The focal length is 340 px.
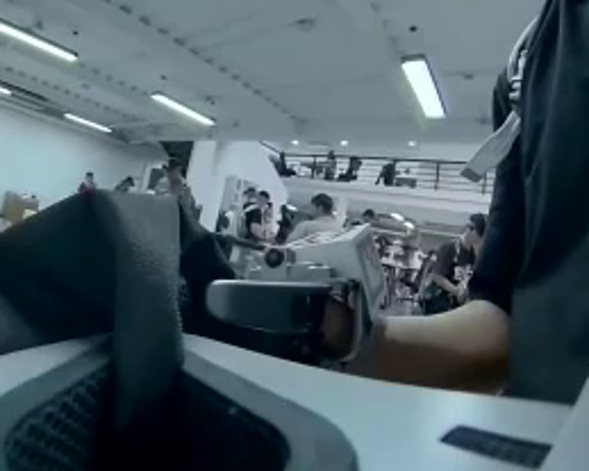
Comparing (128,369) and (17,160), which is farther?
(17,160)

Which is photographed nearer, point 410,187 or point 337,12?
point 337,12

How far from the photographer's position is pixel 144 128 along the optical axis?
14.527 ft

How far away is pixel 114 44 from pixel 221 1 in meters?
1.605

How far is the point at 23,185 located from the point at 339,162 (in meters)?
4.641

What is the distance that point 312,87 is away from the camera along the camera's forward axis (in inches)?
158.85

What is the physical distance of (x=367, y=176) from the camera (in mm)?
5235

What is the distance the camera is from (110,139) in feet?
15.273

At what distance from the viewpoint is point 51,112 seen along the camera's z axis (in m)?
3.841

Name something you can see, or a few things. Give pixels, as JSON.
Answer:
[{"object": "backpack", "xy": [55, 281]}]

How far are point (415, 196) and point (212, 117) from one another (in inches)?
120.79

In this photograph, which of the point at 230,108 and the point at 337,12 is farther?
the point at 230,108

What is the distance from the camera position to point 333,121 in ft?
15.635

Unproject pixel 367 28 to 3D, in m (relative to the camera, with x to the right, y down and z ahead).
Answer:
(0.640, -1.460, 2.418)

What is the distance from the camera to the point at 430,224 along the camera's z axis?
5343mm

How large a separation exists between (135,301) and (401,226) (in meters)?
5.352

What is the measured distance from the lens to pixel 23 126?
357.5 cm

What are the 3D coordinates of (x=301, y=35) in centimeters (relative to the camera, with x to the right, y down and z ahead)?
(17.6, -174.0, 287.7)
